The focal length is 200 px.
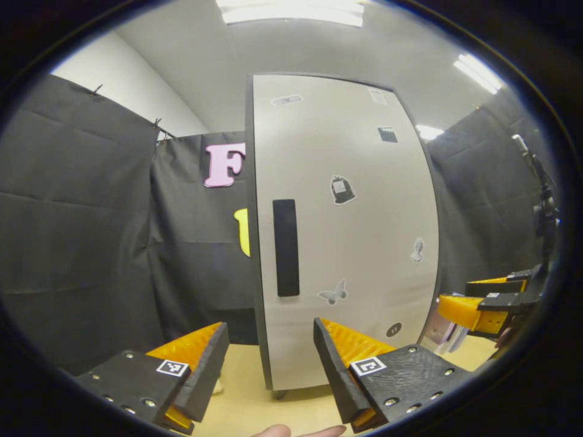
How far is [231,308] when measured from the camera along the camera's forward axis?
2.824 ft

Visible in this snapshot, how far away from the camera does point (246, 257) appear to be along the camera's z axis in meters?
0.959

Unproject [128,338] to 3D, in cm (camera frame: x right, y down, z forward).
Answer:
(-80.1, 71.6, 53.2)

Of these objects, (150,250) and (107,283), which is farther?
(150,250)

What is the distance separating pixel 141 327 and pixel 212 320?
0.432 m

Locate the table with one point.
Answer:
(296, 406)

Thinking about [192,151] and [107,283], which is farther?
[192,151]

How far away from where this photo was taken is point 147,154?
1034 mm

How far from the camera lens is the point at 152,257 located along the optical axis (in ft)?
2.778

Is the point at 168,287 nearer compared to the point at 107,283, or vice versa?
the point at 107,283

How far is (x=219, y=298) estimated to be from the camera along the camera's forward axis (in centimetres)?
86.2

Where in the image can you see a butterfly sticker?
[333, 295]

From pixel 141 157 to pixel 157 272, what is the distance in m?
0.888

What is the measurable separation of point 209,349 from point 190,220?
101.8 cm

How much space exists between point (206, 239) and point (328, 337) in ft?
3.194

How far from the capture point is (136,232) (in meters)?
0.839

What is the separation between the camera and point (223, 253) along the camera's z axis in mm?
942

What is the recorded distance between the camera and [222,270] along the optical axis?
91.2cm

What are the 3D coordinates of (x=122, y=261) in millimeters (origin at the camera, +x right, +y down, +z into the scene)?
(-871, 260, 705)
